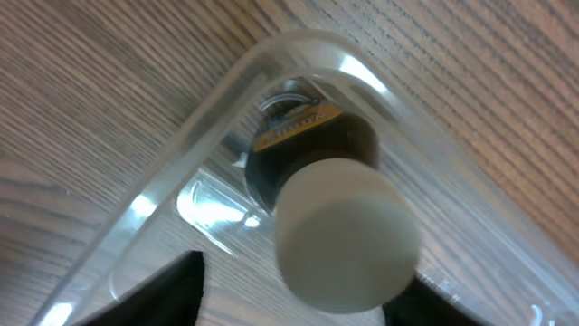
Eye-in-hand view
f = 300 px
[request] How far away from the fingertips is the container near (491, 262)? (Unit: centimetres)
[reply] 18.9 centimetres in a straight line.
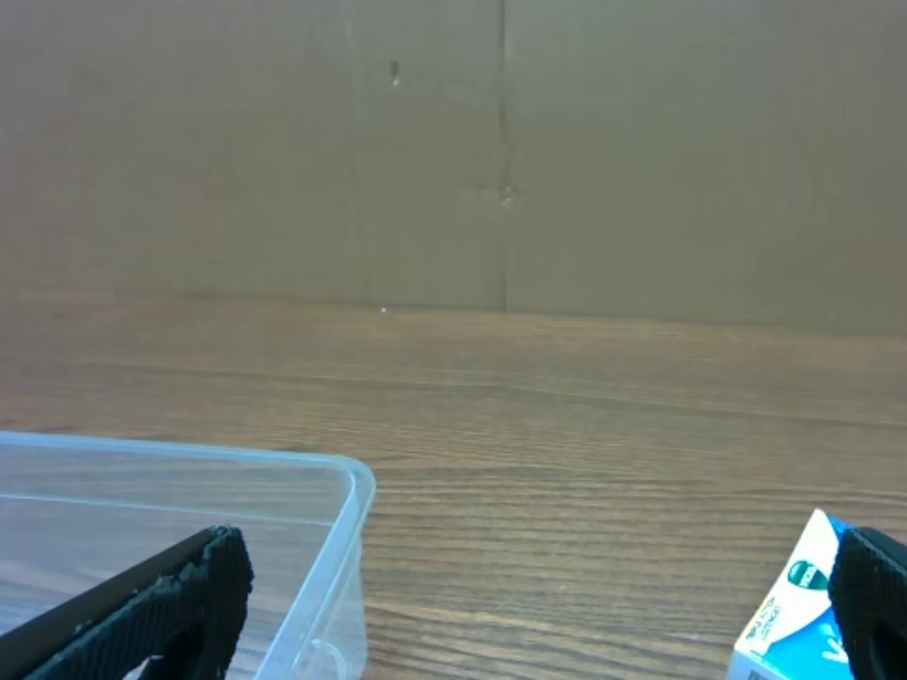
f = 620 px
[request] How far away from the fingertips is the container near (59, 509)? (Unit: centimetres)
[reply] 29.7 centimetres in a straight line.
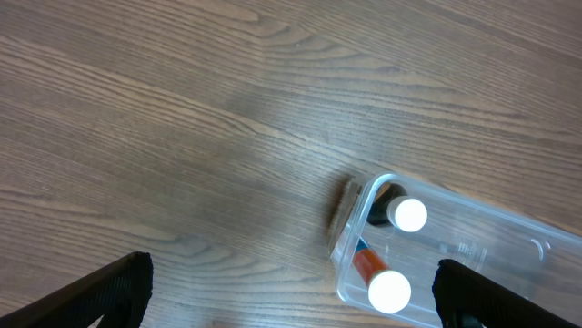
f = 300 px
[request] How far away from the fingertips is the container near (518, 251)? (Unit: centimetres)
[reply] 44.0 centimetres in a straight line.
